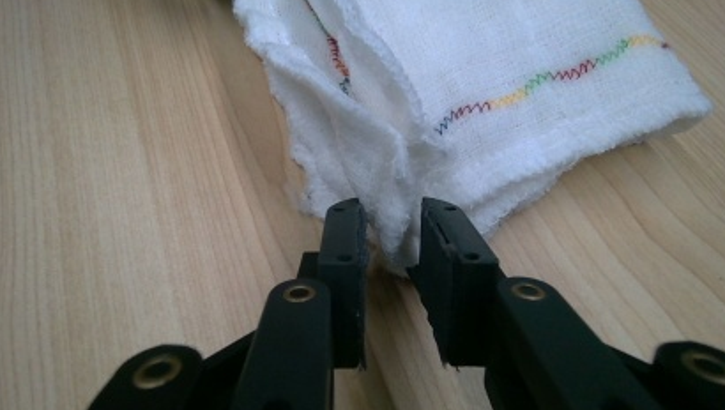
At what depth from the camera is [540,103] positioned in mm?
124

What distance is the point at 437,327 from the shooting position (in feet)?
0.26

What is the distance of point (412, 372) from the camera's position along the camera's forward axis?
10.4 cm

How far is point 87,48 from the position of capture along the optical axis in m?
0.14

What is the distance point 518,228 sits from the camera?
0.12m

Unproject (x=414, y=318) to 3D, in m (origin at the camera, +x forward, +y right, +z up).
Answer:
(0.110, 0.015, -0.033)

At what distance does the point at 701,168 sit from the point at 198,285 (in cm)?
17.8

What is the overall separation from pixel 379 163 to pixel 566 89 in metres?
0.08

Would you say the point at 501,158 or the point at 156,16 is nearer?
the point at 501,158

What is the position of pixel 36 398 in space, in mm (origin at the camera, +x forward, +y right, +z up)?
(95, -81, -48)

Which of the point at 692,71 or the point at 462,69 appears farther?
the point at 692,71

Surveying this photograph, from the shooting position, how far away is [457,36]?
128 millimetres

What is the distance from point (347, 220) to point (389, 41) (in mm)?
70

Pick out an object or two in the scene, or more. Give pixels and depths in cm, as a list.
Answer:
- cloth [481,52]: 12.7 cm

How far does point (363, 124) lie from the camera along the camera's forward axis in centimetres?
9.2

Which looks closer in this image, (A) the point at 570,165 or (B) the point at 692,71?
(A) the point at 570,165

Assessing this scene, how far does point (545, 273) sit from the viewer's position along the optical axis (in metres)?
0.12

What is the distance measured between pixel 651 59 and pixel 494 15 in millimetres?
53
